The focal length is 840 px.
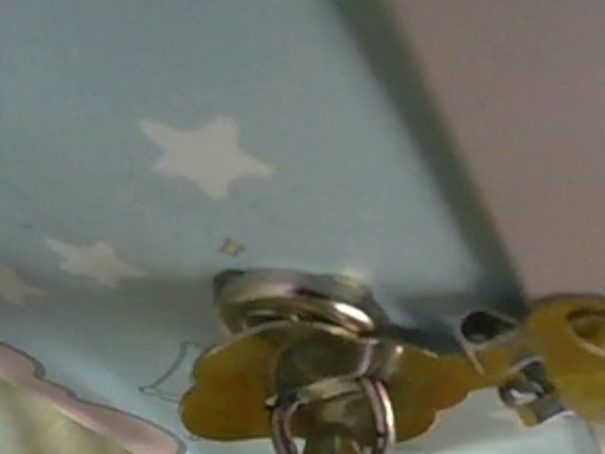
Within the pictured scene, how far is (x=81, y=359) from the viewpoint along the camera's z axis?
8.4cm

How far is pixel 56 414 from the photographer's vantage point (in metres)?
0.094

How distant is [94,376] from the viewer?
8.7cm

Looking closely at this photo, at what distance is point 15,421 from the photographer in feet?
0.292

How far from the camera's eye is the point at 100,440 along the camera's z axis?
101mm

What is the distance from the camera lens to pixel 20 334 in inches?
3.16

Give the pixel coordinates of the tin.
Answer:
[68,94]
